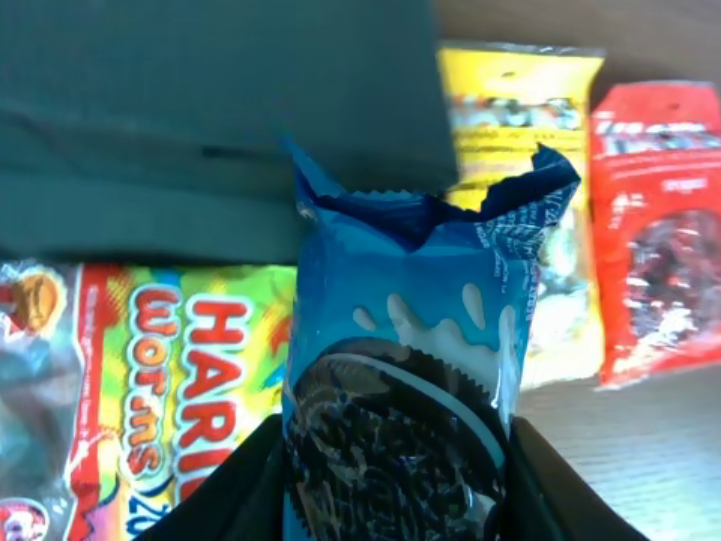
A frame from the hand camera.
Input: Which of the blue Oreo packet seen at (404, 406) and the point at (555, 68) is at the greater distance from the camera?
Output: Looks like the point at (555, 68).
Input: Say the depth of the Haribo bag seen at (105, 374).
Output: Roughly 176 millimetres.
Input: The point at (684, 250) — depth?
Output: About 257 millimetres from the camera.
Input: What's the depth to the point at (30, 433)?
Output: The camera is 168 millimetres from the point at (30, 433).
